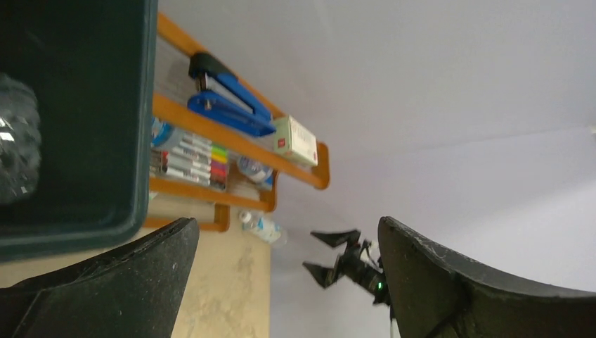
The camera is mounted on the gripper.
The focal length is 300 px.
Question: What's the z-distance of the bin wall at [91, 141] from the camera (centimeters)? No need to be exact.
Answer: 21 cm

Question: Tell me how far into the scene the spot at [341, 136] sits, measured from the camera. [centimeters] No need to be exact.
Answer: 82 cm

Question: What distance is the spot at [280, 169] from the camera at (centimeters)? No need to be exact.
Answer: 49 cm

Question: Depth to the spot at [396, 246], please. [centimeters] No need to be exact.
Answer: 12 cm

Question: Say whether the spot at [95, 53] is located less than 50 cm from the camera that shot this. Reply YES or NO.
Answer: YES

Question: If I'm looking through this camera, how far away is the spot at [438, 17] (centimeters)? No need to be exact.
Answer: 40 cm

Question: Would the spot at [458, 225] be farther from the viewpoint than the spot at [309, 71]? Reply YES or NO.
Answer: YES

